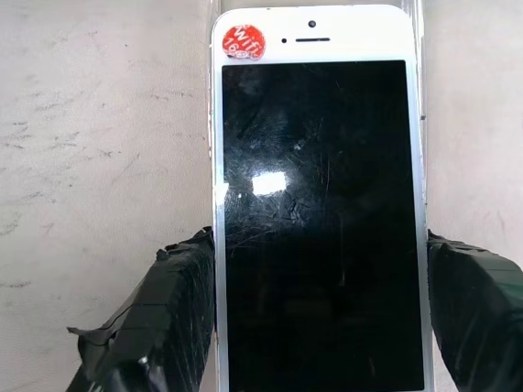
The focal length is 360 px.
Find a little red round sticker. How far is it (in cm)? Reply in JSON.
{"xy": [244, 41], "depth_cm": 9.5}
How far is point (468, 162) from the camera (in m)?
0.113
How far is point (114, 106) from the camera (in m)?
0.100
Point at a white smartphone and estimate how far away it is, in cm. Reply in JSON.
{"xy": [320, 221], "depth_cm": 9.2}
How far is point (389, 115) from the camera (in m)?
0.095
